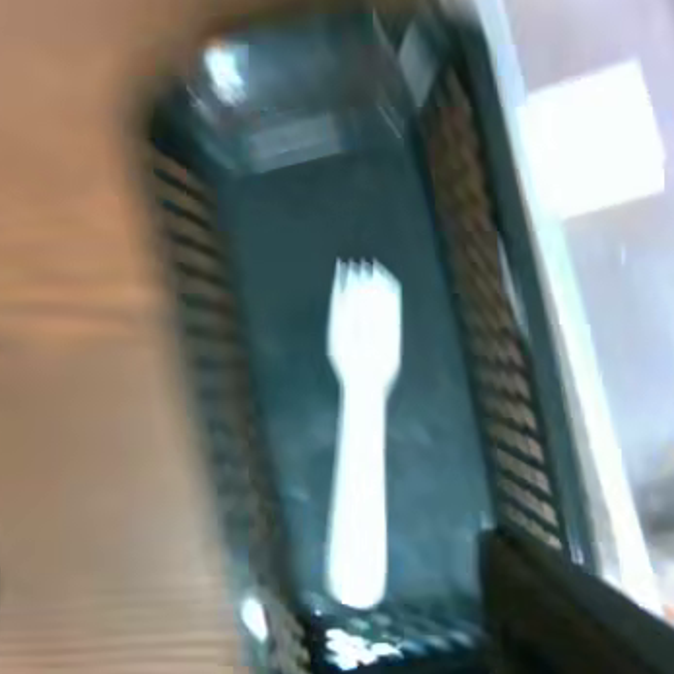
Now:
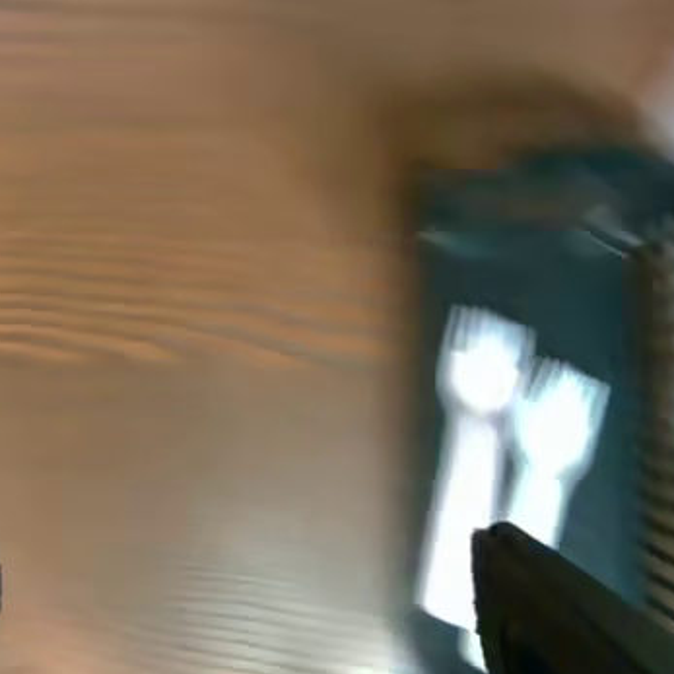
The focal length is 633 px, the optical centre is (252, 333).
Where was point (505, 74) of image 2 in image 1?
out of view
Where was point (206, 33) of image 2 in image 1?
out of view
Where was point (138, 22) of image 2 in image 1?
out of view
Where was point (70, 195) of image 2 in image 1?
out of view
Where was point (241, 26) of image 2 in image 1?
out of view
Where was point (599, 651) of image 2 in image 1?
on the gripper
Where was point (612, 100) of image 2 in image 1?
out of view
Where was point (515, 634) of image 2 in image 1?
on the gripper
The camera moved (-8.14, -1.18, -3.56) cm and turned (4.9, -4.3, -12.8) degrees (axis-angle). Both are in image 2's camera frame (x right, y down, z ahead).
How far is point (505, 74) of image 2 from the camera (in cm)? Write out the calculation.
Match in image 1: out of view, so can't triangulate
Depth by eye ≈ 35.5 cm
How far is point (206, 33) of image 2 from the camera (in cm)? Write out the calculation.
Match in image 1: out of view, so can't triangulate
Depth by eye ≈ 38.6 cm
